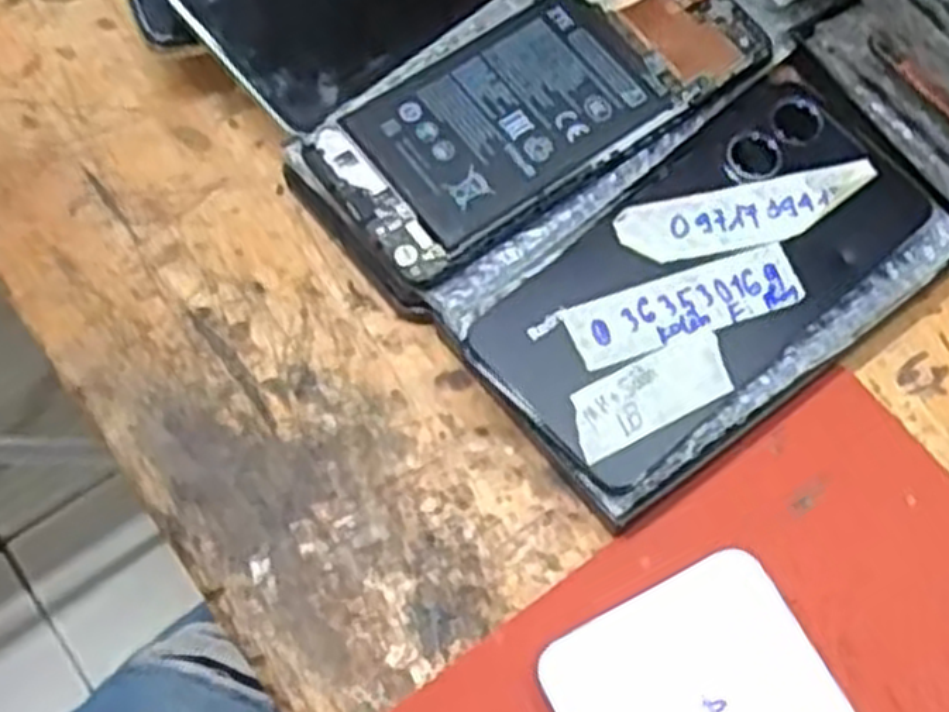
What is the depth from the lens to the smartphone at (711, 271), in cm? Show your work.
Opposite edges: (541, 445), (882, 148)
Actual span across the line of sight ≈ 15.1 cm
Apparent span = sqrt((882 - 541)^2 + (445 - 148)^2) = 452 px
Focal length ≈ 1120 px
Distance from the camera = focal length * actual span / apparent span = 1120 * 15.1 / 452 = 37.4 cm
